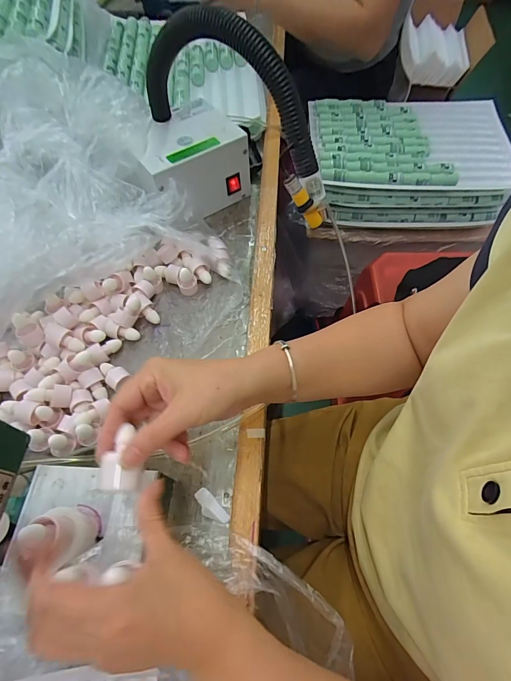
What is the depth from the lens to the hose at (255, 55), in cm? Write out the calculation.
Edge pixels: (146, 67), (309, 129)
True span across the line of sight ≈ 20.9 cm
Span in the image = √((309 - 146)² + (129 - 67)²) = 174 px
Focal length ≈ 360 px
Depth = focal length · true span / span in the image = 360 · 20.9 / 174 = 43.2 cm
